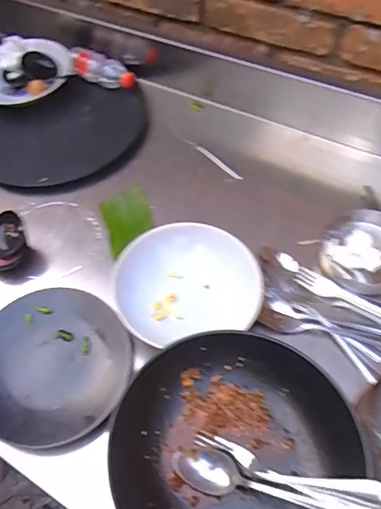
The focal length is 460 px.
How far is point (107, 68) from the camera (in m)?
0.849
